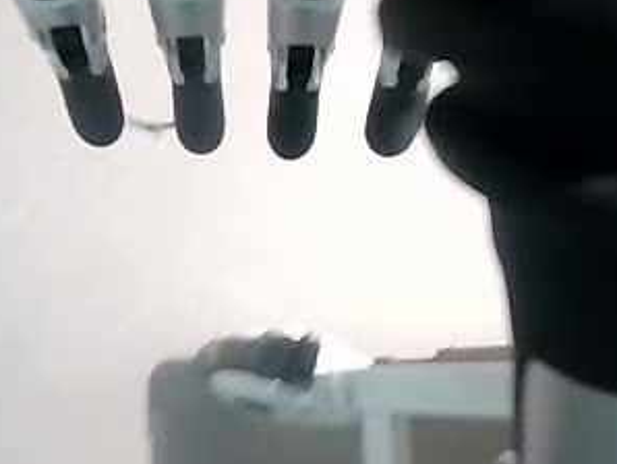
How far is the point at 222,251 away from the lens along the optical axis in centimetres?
65.3

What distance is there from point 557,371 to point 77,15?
0.11 metres

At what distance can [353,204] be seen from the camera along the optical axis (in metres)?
0.81

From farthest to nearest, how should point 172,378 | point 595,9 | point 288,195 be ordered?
1. point 288,195
2. point 172,378
3. point 595,9

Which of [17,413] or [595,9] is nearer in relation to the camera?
[595,9]

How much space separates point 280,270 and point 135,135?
0.20m

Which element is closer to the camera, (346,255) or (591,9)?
(591,9)

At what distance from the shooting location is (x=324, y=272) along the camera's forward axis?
2.475 feet

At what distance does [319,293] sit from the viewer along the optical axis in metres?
0.74

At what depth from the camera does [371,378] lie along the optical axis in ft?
1.51

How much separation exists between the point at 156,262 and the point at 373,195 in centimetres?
34.0

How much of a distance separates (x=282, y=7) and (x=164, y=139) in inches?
19.38

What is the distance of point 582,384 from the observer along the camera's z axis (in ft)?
0.29

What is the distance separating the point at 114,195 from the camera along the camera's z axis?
1.920 ft

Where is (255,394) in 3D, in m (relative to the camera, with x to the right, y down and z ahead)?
(-0.047, 0.143, 0.558)

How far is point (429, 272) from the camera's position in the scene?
903 millimetres

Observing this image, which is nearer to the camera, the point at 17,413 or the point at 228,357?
the point at 17,413

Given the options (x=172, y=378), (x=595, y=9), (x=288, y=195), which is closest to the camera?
(x=595, y=9)

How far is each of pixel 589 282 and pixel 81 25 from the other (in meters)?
0.11

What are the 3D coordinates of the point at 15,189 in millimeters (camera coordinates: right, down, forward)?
(-235, -33, 523)

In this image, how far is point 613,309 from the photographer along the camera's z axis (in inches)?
3.08

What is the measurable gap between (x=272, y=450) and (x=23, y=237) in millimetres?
322

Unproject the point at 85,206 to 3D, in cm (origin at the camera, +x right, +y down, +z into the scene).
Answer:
(-19.2, -2.2, 56.3)
